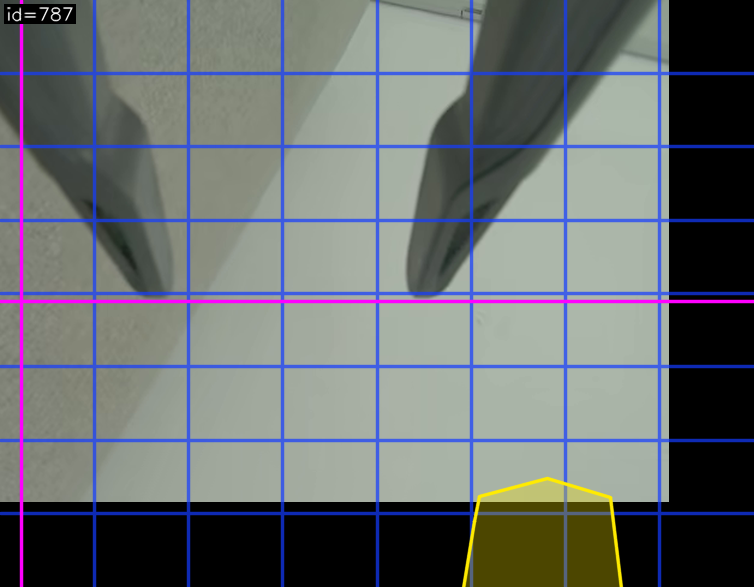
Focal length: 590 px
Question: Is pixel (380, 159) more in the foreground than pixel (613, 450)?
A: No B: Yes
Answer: A

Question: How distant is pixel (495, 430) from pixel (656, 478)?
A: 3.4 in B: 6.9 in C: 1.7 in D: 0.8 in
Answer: B

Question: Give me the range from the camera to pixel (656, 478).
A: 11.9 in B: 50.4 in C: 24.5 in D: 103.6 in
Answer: C

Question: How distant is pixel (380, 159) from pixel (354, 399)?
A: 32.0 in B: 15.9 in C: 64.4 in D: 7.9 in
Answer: B

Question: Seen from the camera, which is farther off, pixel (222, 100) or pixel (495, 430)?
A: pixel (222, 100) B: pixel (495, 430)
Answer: B

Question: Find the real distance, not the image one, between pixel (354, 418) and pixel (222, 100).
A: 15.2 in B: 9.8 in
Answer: A

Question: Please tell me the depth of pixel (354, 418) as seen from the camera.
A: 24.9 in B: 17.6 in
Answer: A

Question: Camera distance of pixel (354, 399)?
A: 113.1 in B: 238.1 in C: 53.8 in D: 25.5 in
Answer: D

